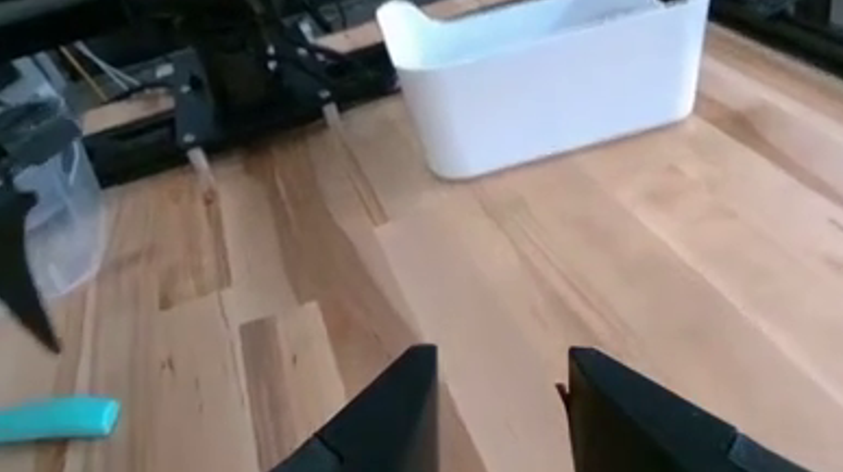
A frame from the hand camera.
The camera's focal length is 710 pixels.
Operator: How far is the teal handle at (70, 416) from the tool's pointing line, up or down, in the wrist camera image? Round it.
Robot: down by 5 in
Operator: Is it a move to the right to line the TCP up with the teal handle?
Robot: nope
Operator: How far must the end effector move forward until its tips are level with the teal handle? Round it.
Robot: around 7 in
